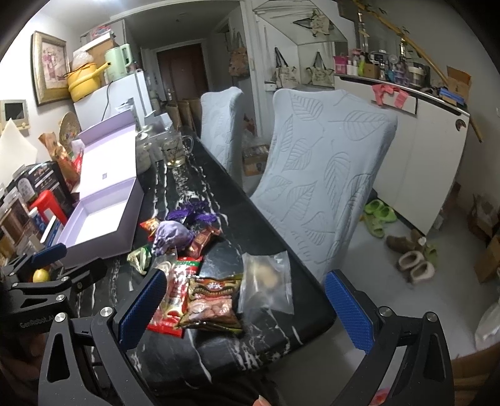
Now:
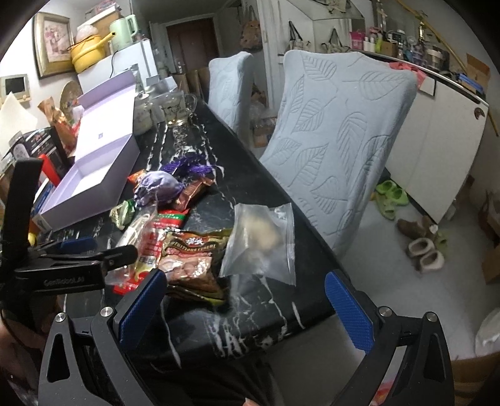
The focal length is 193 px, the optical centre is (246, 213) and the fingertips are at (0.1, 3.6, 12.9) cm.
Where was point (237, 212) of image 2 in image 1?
[245, 261]
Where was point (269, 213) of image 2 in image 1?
[270, 260]
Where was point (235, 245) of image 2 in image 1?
[248, 289]
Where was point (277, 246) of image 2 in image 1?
[277, 286]
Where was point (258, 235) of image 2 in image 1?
[263, 278]
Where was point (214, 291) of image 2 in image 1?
[234, 323]
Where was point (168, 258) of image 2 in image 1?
[197, 302]
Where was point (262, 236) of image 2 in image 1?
[266, 279]
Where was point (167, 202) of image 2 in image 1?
[182, 249]
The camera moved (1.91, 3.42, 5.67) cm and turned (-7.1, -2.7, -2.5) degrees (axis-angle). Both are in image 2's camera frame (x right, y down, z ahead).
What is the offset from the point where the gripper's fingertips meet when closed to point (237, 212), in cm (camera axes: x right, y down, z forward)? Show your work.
Match in image 1: (245, 261)
Lens distortion: too large to triangulate
Estimated depth ~ 21.3 cm
Right of the camera = (x - centre x) * depth / focal length = (237 - 246) * 21.3 / 193 = -1.0 cm
Down from the camera = (y - centre y) * depth / focal length = (212 - 213) * 21.3 / 193 = -0.1 cm
Offset = (right, down, depth) - fingertips = (-1.0, -0.1, 21.3) - (0.1, 3.6, 12.9) = (-1.1, -3.7, 8.4) cm
Is that point where the fingertips would close? no
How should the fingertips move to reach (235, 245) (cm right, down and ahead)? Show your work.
Match in image 1: (248, 289)
Lens distortion: small
Without the rotation = (248, 289) rotated by (7.1, 2.7, 2.5) degrees = (254, 263)
Parallax in x = 254 - 235 = 19 px
Pixels from centre = 254 - 246 = 8 px
Depth = (focal length * move right - pixels from centre * move ahead) / parallax = (193 * 1.91 - 8 * 5.67) / 19 = (368.63 - 45.36) / 19 = 323.27 / 19 = 17.0 cm
Right of the camera = (x - centre x) * depth / focal length = (235 - 246) * 17.0 / 193 = -1.0 cm
Down from the camera = (y - centre y) * depth / focal length = (245 - 213) * 17.0 / 193 = 2.8 cm
Offset = (right, down, depth) - fingertips = (-1.0, 2.8, 17.0) - (0.1, 3.6, 12.9) = (-1.1, -0.8, 4.1) cm
Is that point where the fingertips would close? no
